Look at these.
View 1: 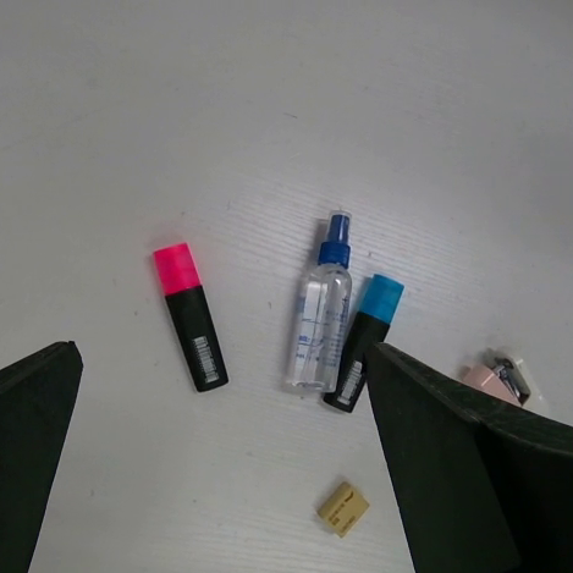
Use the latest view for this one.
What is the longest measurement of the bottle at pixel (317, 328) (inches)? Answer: 5.1
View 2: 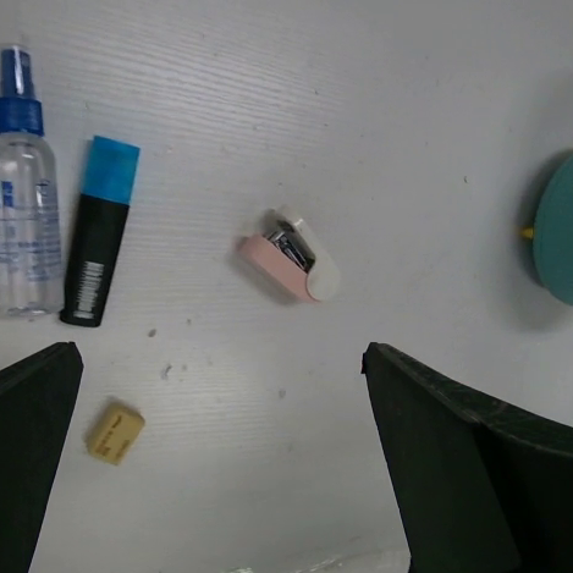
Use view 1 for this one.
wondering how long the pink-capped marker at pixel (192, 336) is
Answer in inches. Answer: 4.1
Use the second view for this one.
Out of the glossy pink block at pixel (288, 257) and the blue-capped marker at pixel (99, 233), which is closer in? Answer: blue-capped marker
